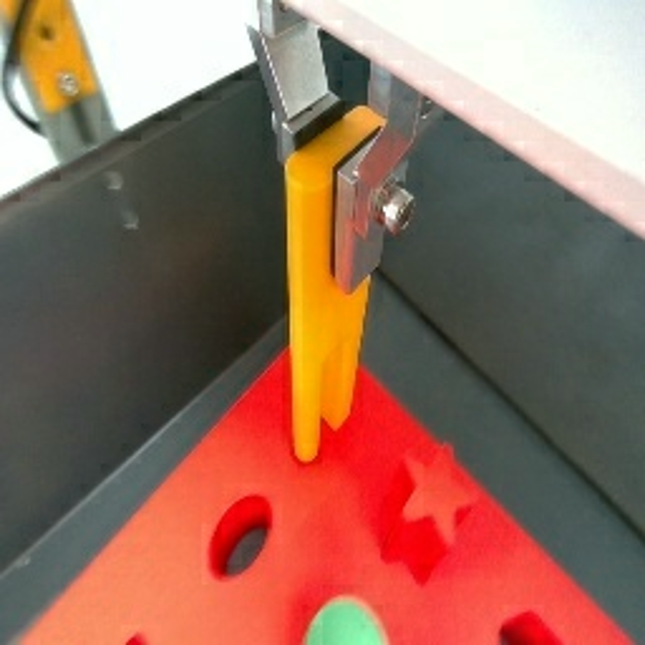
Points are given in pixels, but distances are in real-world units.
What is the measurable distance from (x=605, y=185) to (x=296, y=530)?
0.634 ft

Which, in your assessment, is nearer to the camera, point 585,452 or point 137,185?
point 137,185

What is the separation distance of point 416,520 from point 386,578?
50mm

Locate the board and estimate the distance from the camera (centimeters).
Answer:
(278, 505), 22.1 centimeters

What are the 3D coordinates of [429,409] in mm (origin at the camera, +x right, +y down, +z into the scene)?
(89, 51, 305)

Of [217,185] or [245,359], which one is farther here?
[245,359]

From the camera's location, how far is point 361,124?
0.431 ft

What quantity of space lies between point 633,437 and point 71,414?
1.205 feet

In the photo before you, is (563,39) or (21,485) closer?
(563,39)

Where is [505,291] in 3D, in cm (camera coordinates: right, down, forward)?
(14.8, -1.8, 30.5)

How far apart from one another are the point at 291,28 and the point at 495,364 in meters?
0.26

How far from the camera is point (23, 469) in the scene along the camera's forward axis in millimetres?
236

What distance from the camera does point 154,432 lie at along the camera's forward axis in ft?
0.95

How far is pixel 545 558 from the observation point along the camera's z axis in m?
0.21

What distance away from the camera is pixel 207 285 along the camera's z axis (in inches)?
11.13

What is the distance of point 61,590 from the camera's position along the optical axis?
243mm

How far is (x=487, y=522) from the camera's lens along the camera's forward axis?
0.719 ft

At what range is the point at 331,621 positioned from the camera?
15.0 cm
